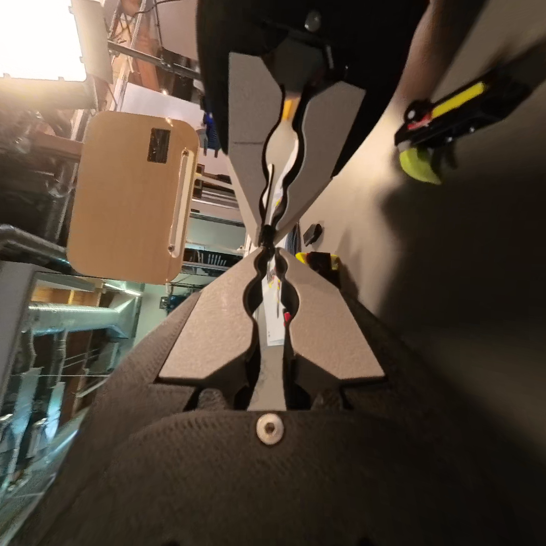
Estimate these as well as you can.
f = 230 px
Query: What is the depth value of the spot at pixel column 20, row 432? Tell me briefly.
Result: The spot at pixel column 20, row 432 sits about 2.75 meters away.
Query: Quick check: how far is the spot at pixel column 444, row 138 from the spot at pixel column 6, row 230? Tell me briefly.
Result: About 3.32 meters apart.
Query: which one is more distant the spot at pixel column 199, row 171 or the spot at pixel column 85, row 166
Tell me briefly.
Result: Farther: the spot at pixel column 199, row 171
Query: The spot at pixel column 444, row 138 is how far from the camera? Tell me briefly.
Result: Close to 0.10 meters.
Query: Which is farther away in this picture, the spot at pixel column 6, row 230 or the spot at pixel column 103, row 29? Tell me briefly.
Result: That would be the spot at pixel column 6, row 230.
